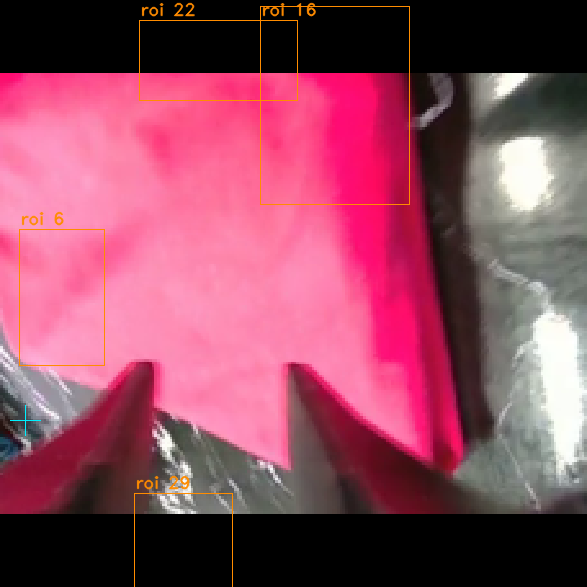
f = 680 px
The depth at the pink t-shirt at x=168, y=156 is 8 in.
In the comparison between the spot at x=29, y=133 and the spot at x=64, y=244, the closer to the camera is the spot at x=29, y=133.
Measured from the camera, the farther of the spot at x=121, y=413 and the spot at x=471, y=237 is the spot at x=471, y=237.
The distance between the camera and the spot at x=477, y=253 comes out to 7 in.
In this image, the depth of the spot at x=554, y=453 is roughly 8 in.
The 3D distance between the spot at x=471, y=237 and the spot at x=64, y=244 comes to 6 in.
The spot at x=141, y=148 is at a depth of 8 in.
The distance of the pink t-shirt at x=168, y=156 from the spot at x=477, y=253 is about 3 in.
